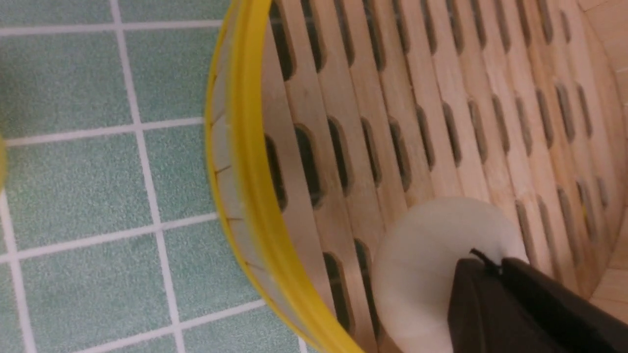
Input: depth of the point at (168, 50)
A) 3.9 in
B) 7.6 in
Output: B
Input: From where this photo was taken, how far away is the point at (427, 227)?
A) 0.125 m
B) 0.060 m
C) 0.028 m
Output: A
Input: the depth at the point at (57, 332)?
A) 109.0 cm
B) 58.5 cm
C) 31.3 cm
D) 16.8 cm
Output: D
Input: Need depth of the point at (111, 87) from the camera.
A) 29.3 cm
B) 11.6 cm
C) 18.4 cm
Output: C
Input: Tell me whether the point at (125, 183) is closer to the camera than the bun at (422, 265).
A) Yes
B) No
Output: B
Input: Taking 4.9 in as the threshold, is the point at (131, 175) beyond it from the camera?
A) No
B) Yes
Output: B
